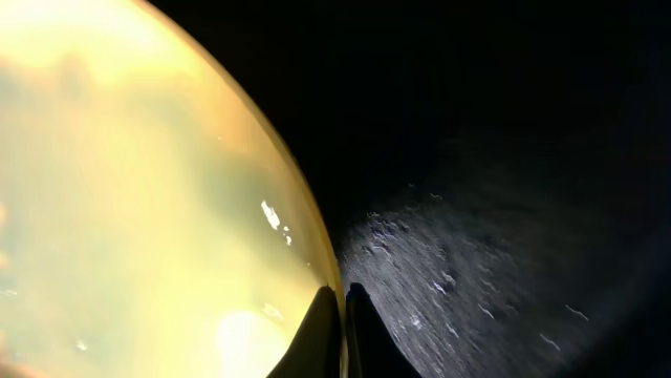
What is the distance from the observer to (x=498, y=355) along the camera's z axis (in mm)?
124

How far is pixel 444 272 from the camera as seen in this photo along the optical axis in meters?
0.121

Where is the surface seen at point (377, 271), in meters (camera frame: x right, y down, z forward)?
(0.017, 0.030, 0.124)

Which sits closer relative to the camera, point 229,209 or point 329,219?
point 229,209

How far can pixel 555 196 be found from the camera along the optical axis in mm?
108

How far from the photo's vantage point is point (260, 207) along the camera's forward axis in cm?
9.8

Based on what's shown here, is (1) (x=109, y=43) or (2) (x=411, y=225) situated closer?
(1) (x=109, y=43)

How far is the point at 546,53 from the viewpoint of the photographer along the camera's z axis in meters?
0.096

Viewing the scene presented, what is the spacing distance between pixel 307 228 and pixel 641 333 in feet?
0.389

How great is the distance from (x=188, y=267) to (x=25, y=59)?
7.9 cm

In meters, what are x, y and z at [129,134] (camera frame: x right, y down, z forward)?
(-0.060, -0.015, 0.099)

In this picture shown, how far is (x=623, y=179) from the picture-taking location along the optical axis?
0.340ft

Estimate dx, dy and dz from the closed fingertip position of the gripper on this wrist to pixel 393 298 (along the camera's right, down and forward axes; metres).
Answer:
(0.023, 0.006, 0.032)

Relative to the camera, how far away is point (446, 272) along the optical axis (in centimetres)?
12.1

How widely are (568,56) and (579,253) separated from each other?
0.063 meters

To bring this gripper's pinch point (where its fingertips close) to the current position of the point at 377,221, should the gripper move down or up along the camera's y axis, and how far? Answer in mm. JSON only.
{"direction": "up", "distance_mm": 23}

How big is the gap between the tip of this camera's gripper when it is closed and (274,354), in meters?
0.029

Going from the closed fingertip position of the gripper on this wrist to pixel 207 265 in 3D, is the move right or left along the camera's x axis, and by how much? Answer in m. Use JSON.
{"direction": "left", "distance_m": 0.038}

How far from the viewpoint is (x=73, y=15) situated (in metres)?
0.097

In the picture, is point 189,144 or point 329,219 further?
point 329,219

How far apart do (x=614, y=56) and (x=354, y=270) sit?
10.2cm

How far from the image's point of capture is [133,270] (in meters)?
0.110

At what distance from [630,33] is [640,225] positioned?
5.8 centimetres

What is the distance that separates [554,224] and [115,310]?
150 millimetres

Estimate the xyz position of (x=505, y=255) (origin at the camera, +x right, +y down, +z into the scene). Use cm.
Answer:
(5.9, 2.3, 11.6)
